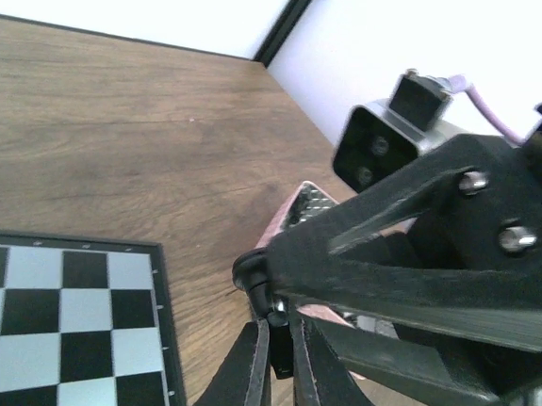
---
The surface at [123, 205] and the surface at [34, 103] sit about 6 inches from each other.
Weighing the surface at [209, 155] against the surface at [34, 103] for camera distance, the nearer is the surface at [34, 103].
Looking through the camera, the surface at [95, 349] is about 9 inches away.
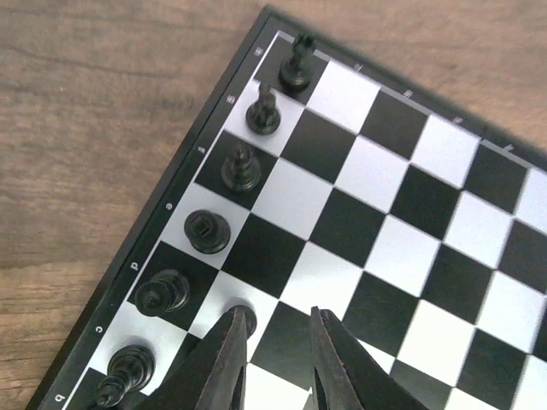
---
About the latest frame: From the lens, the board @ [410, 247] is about 7 inches away.
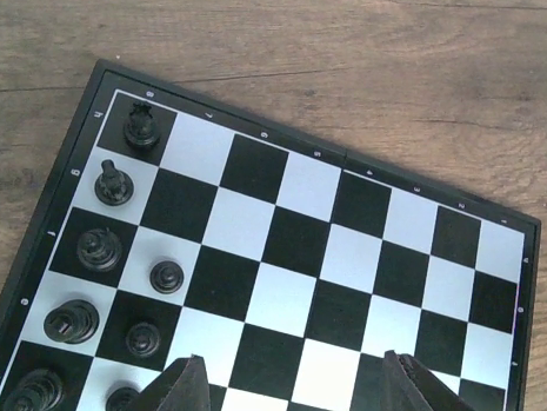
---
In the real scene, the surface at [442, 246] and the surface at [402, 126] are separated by 3 inches, point to point.
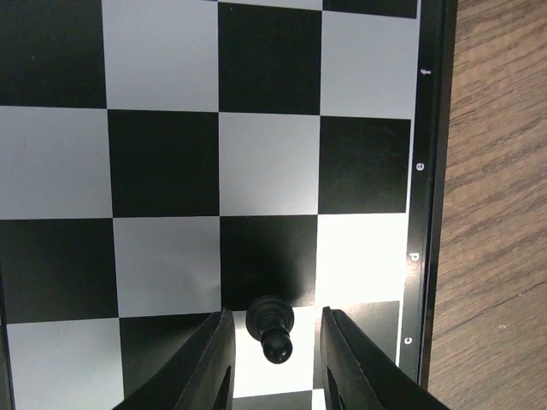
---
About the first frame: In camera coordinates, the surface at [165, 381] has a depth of 10 inches.
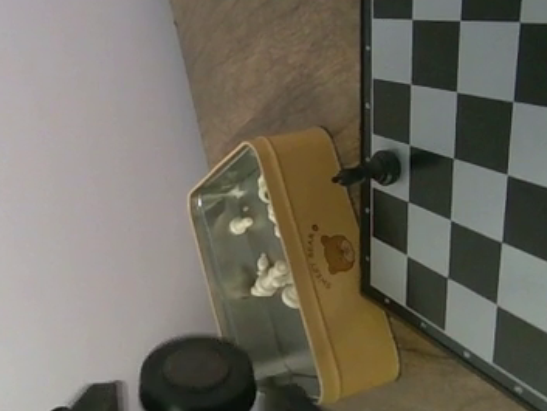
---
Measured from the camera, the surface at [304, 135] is 17 inches away.
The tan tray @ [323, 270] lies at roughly 16 inches from the camera.
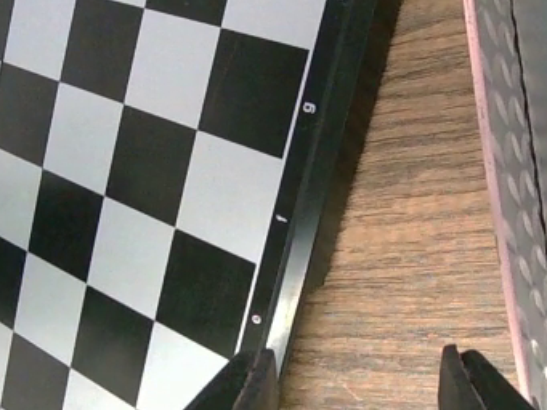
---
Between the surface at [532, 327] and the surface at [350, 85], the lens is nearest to the surface at [532, 327].
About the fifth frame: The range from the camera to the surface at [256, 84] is 20 inches.
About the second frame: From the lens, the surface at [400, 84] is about 7 inches away.
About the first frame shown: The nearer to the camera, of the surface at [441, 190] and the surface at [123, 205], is the surface at [441, 190].
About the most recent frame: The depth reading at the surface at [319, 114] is 7 inches.
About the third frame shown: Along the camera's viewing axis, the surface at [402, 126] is 12 inches out.
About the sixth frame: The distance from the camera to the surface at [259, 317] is 7 inches.
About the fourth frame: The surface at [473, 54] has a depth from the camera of 5 inches.
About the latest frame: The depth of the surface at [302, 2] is 7 inches.
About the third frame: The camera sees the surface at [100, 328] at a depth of 8 inches.
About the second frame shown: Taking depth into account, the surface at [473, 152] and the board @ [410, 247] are 3 inches apart.
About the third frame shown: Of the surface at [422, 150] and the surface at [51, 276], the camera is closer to the surface at [51, 276].
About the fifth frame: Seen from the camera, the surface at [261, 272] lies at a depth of 21 inches.
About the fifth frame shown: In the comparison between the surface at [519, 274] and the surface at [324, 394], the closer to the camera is the surface at [519, 274].
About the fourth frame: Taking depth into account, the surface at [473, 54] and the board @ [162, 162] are 5 inches apart.
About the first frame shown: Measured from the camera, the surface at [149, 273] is 12 inches away.
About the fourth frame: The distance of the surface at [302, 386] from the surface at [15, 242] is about 4 inches.
